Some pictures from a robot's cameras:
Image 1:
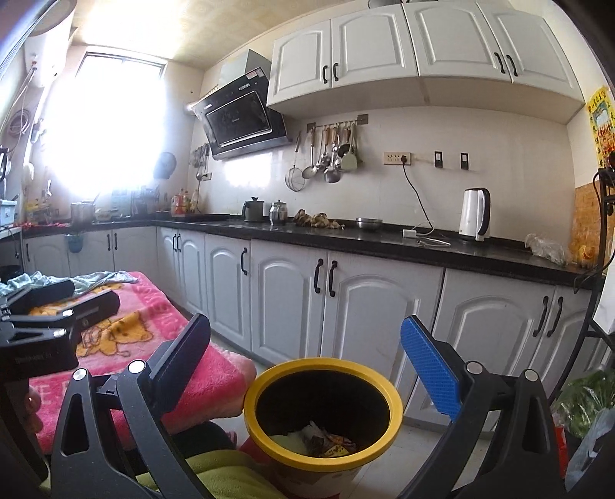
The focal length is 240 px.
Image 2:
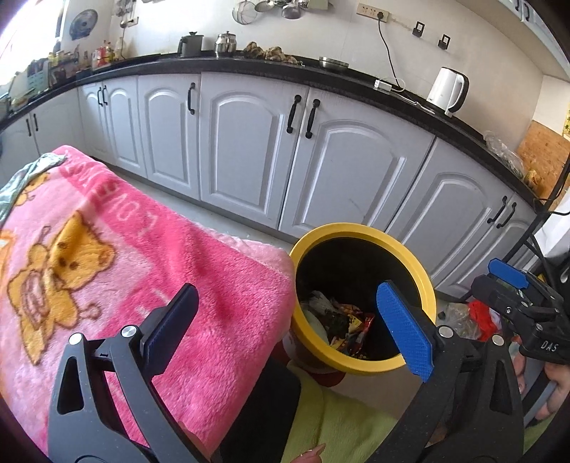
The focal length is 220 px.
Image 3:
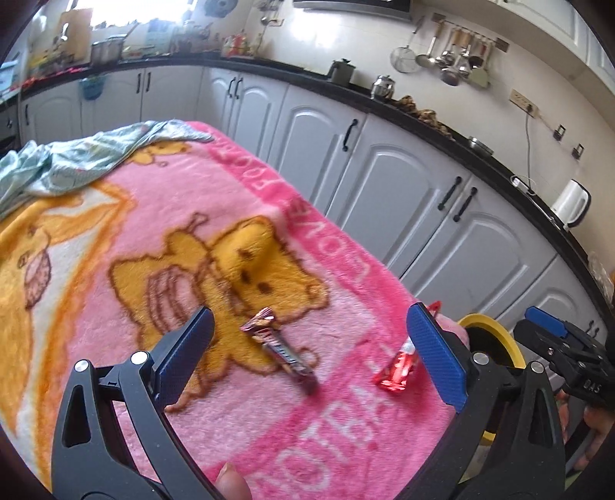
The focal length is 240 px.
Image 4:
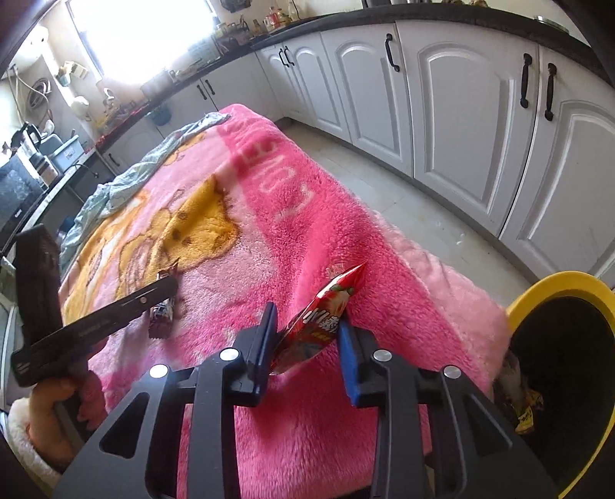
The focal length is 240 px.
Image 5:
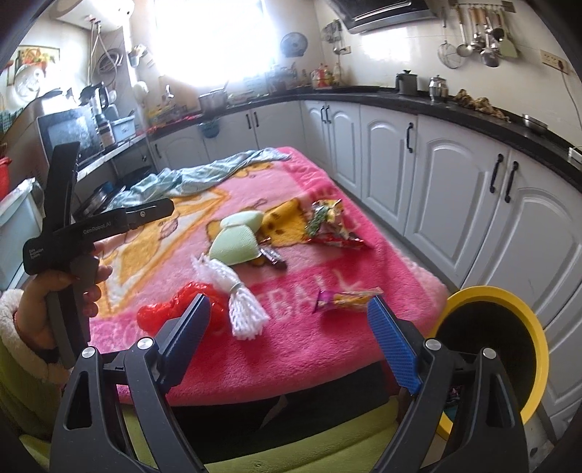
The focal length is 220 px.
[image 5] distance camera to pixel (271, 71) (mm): 1770
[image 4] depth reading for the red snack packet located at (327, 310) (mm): 107
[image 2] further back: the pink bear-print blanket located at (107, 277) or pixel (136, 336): pink bear-print blanket located at (107, 277)
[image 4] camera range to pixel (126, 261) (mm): 265
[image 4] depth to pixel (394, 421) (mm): 48
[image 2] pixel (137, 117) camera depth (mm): 798
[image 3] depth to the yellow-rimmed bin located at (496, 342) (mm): 362
